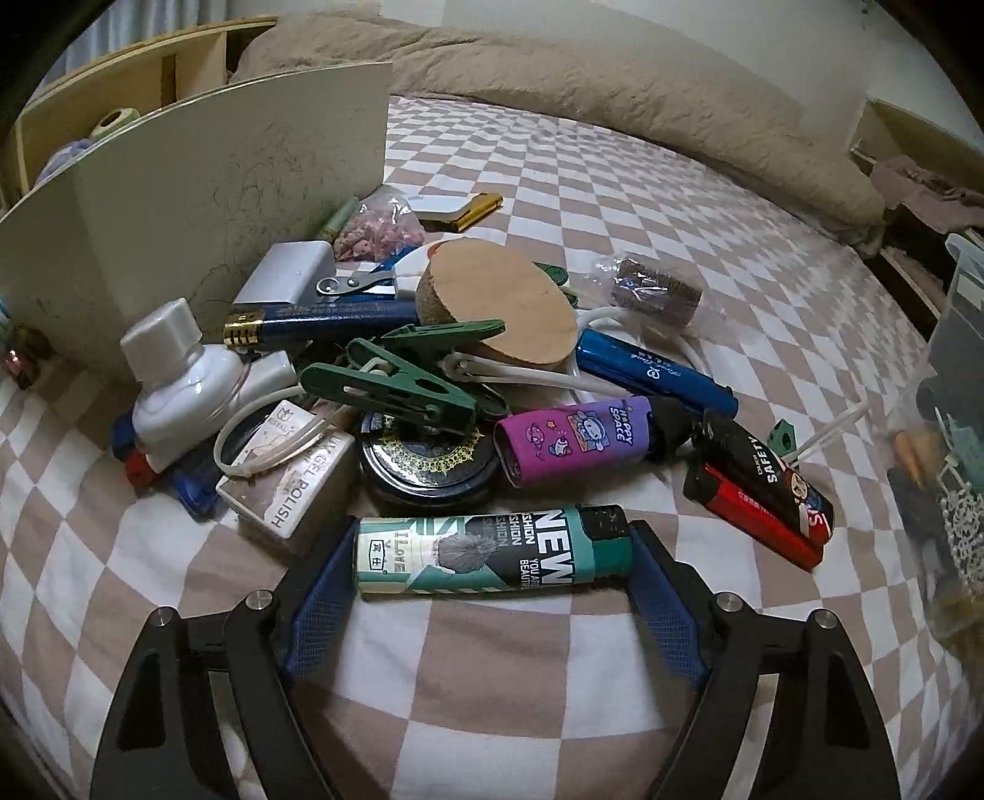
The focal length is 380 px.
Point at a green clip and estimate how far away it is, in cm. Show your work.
Position in the image: (415, 396)
Opposite edges: (325, 363), (475, 406)
Span in the image = √((475 - 325)² + (406 - 363)²) = 156 px
Real span ≈ 4.5 cm
Depth = focal length × real span / span in the image = 380 × 4.5 / 156 = 11.0 cm
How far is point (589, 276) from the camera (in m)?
0.212
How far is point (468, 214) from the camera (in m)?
0.233
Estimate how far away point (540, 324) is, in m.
0.141
